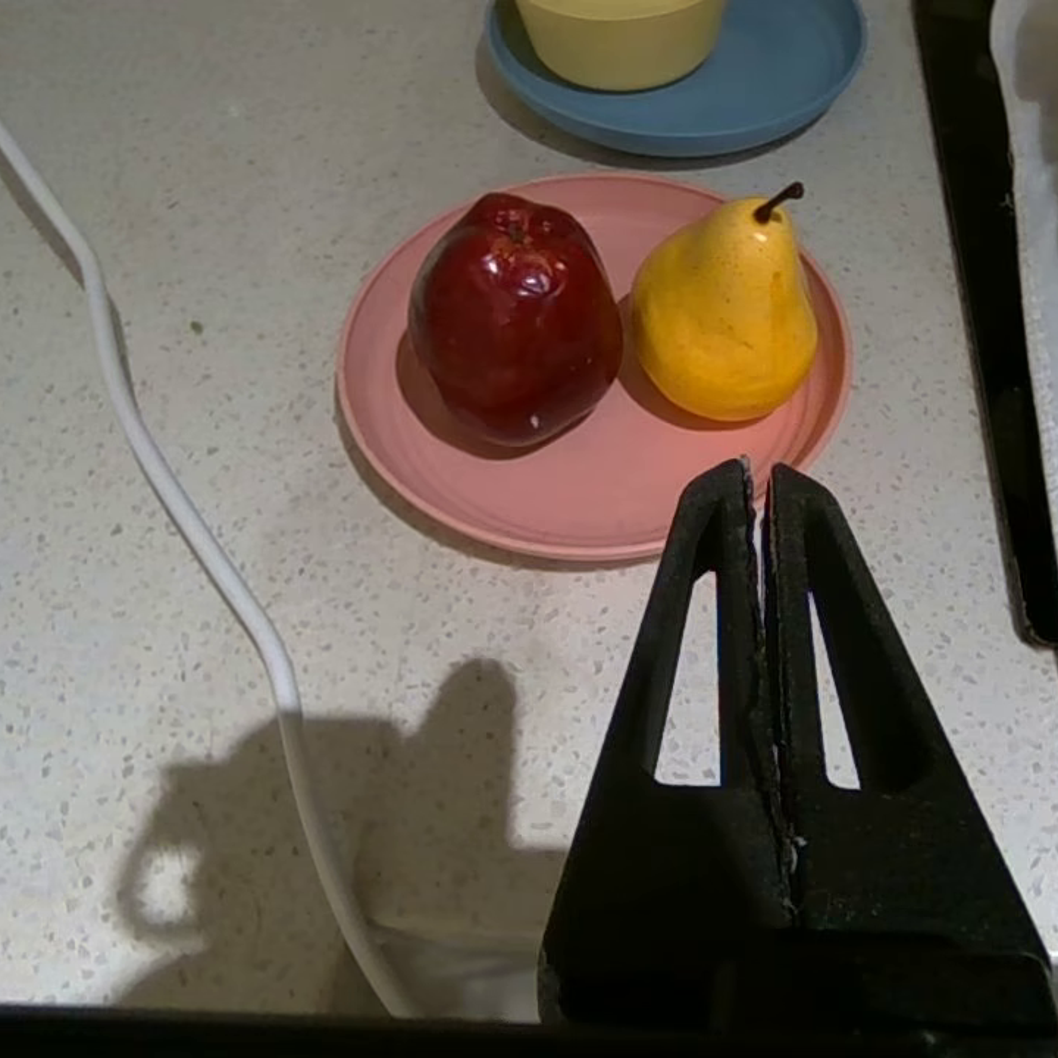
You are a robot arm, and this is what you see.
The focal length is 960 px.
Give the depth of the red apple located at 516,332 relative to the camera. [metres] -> 0.318 m.
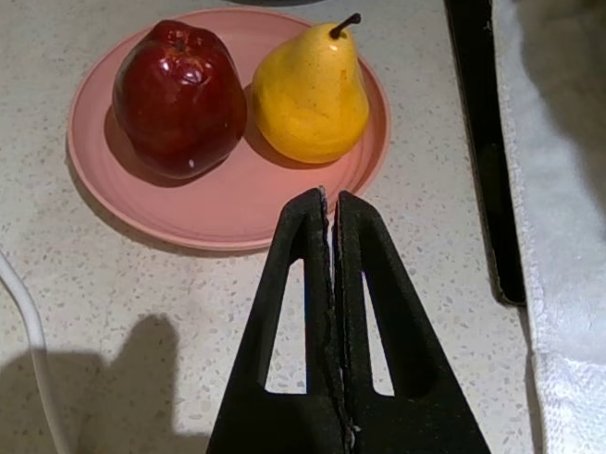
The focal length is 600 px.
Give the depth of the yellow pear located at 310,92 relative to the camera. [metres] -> 0.334 m.
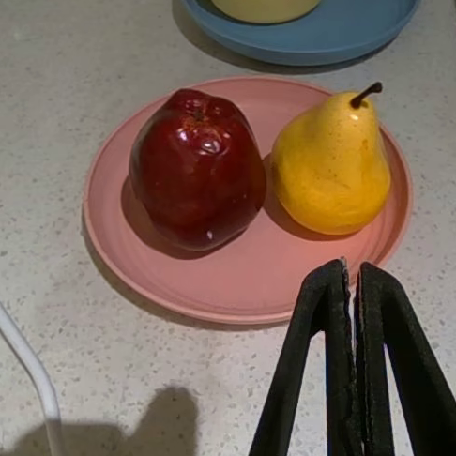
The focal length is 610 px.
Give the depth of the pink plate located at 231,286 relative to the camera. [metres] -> 0.358 m.
